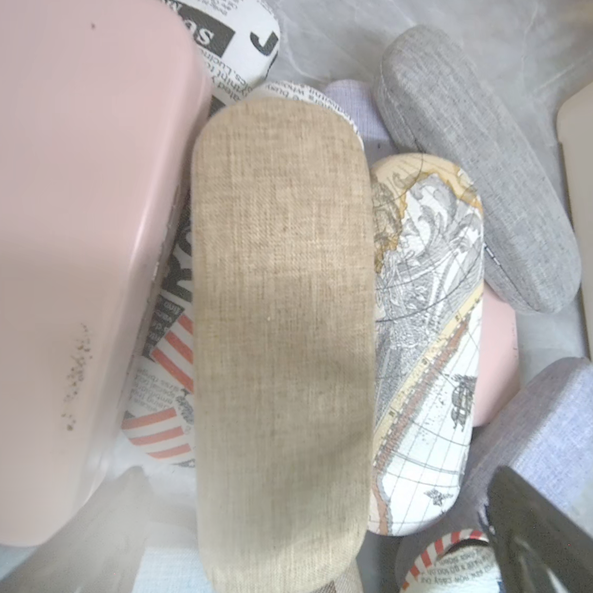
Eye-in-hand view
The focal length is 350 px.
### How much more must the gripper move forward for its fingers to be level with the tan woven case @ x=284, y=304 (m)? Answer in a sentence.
In the gripper's forward direction, the gap from the tips to the tan woven case @ x=284, y=304 measures 0.032 metres.

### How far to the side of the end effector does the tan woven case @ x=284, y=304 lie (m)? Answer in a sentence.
The horizontal offset in the image from the tool tip to the tan woven case @ x=284, y=304 is 0.010 metres left.

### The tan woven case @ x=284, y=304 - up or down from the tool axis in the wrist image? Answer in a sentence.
To line up on the tan woven case @ x=284, y=304, the camera view shows the gripper should go up.

